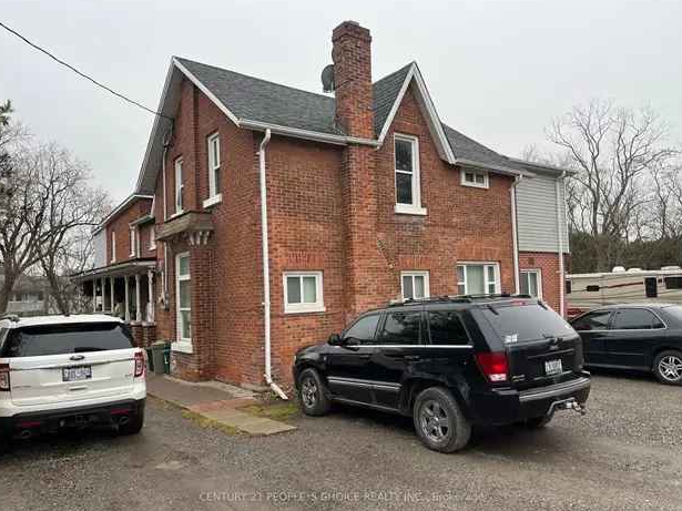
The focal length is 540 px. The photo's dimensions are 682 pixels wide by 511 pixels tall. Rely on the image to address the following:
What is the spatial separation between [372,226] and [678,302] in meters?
10.8

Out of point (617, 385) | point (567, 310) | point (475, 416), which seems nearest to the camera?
point (475, 416)

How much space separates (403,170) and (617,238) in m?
32.5

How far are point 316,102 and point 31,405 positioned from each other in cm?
994

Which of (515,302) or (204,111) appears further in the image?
(204,111)

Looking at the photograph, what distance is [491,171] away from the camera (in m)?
14.4

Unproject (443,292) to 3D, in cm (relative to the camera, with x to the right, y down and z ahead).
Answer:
(246, 88, 1299)

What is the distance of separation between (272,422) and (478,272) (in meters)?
8.03

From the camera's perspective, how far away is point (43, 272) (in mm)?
42550

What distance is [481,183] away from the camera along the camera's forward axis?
1442 cm

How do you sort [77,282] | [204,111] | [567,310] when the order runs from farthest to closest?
1. [77,282]
2. [567,310]
3. [204,111]

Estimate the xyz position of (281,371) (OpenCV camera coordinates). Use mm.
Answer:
(-1138, 2212, 10232)

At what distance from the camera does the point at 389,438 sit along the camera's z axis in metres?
6.96

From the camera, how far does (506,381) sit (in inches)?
228

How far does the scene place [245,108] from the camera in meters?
10.9

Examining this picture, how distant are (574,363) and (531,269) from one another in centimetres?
963

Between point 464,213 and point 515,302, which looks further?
point 464,213

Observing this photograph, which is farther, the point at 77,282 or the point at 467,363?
the point at 77,282

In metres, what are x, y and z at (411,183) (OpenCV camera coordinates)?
(1.69, -1.72, 12.87)

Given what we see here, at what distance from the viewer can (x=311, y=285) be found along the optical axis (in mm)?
11060

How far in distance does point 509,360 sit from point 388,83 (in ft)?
30.9

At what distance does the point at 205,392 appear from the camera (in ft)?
34.8

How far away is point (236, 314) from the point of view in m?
11.2
